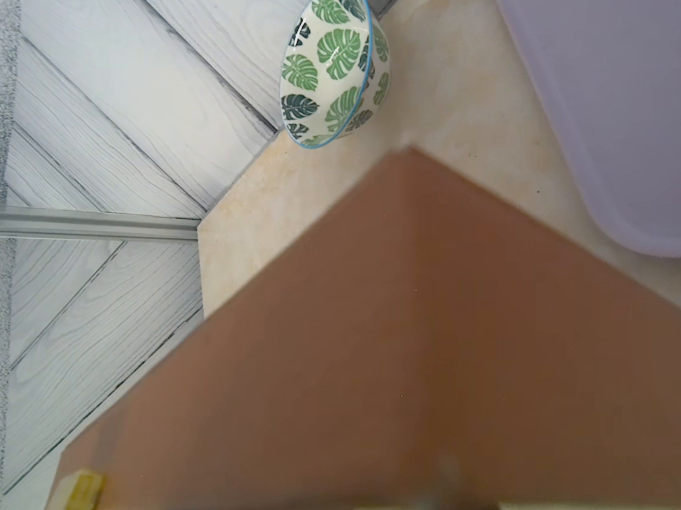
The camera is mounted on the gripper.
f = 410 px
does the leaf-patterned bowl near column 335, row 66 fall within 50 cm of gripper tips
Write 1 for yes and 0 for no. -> 1
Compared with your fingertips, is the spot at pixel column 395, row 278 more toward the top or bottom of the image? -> top
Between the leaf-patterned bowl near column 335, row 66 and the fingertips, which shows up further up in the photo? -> the leaf-patterned bowl near column 335, row 66
